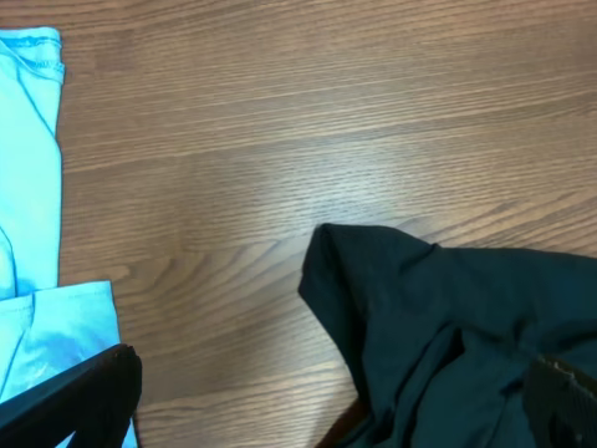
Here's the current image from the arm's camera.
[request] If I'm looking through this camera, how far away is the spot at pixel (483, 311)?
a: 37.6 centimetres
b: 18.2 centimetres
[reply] a
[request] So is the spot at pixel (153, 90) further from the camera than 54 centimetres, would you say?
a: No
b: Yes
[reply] a
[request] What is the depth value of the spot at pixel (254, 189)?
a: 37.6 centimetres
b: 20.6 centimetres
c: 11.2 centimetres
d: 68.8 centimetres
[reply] a
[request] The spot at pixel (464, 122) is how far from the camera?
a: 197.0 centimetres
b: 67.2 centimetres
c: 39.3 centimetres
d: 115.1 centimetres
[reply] c
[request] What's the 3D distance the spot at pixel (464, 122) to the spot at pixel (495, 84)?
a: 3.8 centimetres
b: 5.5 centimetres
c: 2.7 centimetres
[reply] b
